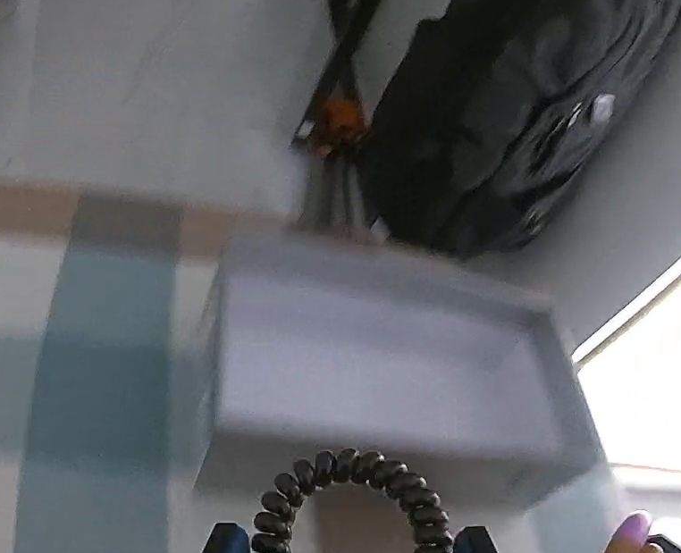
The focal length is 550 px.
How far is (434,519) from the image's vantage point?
0.11 meters

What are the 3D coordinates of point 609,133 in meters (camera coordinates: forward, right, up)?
(0.512, 0.271, 0.161)

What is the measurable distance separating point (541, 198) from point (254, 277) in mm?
352

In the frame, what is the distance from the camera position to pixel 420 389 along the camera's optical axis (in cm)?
29.3

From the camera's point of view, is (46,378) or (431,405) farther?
(431,405)

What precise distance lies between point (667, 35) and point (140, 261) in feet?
1.59

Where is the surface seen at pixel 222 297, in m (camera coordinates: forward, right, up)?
(0.210, -0.045, -0.007)

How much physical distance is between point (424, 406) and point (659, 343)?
1.186 feet

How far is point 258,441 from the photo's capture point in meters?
0.18

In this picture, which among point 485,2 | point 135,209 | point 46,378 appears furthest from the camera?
point 485,2

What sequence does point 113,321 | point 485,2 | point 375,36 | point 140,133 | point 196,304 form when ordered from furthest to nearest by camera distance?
1. point 375,36
2. point 140,133
3. point 485,2
4. point 196,304
5. point 113,321

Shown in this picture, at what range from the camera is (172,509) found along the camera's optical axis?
0.20 metres

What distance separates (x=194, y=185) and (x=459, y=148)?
619 mm

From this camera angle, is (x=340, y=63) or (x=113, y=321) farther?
(x=340, y=63)

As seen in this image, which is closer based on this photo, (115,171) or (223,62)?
(115,171)

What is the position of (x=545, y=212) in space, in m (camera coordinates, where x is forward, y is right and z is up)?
(0.524, 0.202, 0.071)

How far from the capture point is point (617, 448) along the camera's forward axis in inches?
28.34

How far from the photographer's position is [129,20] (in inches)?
55.06

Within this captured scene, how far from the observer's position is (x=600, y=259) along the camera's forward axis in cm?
50.2

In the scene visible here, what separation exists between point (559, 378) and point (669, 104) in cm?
34.1

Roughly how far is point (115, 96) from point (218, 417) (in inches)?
45.24

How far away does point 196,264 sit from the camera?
0.976 ft

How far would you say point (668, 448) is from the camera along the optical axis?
75.4cm
